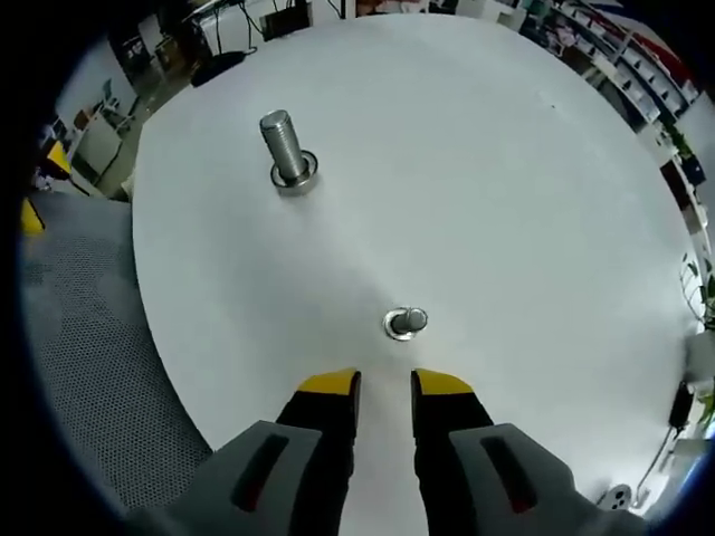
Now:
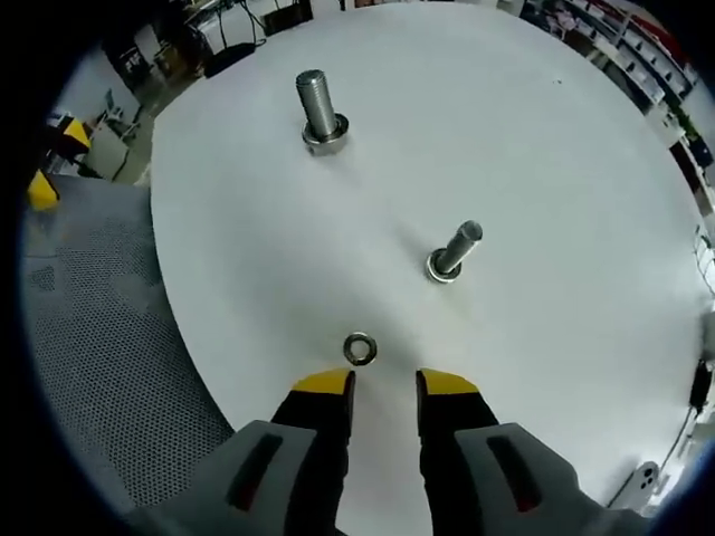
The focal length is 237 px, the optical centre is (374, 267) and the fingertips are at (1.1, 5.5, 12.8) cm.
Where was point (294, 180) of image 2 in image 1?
[262, 221]
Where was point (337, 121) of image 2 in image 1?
[307, 160]
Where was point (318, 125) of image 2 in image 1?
[286, 168]
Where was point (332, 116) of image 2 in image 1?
[299, 158]
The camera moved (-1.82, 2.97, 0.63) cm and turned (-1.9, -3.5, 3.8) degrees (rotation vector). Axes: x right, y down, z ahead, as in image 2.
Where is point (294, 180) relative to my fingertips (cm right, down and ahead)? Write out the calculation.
In image 1: (262, 221)
Lens distortion: too large to triangulate
Estimated depth ≈ 16.6 cm
Right of the camera ≈ -6.1 cm
Down from the camera ≈ -6.7 cm
Offset = (right, down, depth) - fingertips = (-6.1, -6.7, 16.6) - (1.1, 5.5, 12.8) = (-7.2, -12.2, 3.8) cm
Would closing now pinch that exact spot? no
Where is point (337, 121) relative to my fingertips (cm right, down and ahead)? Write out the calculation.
In image 1: (307, 160)
Lens distortion: too large to triangulate
Estimated depth ≈ 15.6 cm
Right of the camera ≈ -2.8 cm
Down from the camera ≈ -11.4 cm
Offset = (right, down, depth) - fingertips = (-2.8, -11.4, 15.6) - (1.1, 5.5, 12.8) = (-3.9, -16.9, 2.8) cm
Would closing now pinch that exact spot? no
